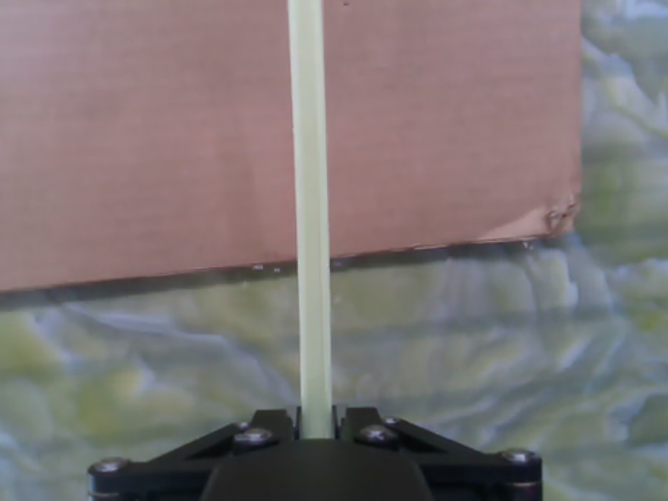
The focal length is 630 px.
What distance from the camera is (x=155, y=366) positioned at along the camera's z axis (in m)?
0.302

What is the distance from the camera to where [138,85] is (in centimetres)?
26.0

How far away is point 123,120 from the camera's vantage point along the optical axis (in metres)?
0.262

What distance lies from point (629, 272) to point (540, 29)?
0.415 feet

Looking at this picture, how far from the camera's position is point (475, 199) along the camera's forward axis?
283mm

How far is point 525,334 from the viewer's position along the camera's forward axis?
31.5 centimetres

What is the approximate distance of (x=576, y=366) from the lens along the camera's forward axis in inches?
12.70

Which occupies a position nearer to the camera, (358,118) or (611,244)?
(358,118)

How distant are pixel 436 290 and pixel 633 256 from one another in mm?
98

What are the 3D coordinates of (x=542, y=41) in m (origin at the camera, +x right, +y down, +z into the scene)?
(0.089, -0.090, 0.271)

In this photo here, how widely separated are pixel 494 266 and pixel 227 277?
12.8cm

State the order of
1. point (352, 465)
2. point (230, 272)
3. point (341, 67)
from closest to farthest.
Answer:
1. point (352, 465)
2. point (341, 67)
3. point (230, 272)

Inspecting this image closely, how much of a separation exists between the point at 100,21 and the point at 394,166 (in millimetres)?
135

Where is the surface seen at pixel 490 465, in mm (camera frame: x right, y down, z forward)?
(31, 42, 125)

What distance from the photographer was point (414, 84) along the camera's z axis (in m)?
0.270

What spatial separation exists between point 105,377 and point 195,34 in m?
0.164

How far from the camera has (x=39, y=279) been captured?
273 millimetres

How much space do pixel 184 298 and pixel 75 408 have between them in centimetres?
7.6

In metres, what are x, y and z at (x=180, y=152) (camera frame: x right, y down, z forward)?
(-0.066, -0.042, 0.267)

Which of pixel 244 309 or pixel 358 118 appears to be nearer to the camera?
pixel 358 118

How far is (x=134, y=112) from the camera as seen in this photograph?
26.2 centimetres

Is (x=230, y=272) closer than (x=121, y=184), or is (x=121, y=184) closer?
(x=121, y=184)

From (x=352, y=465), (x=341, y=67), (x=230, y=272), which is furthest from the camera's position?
(x=230, y=272)
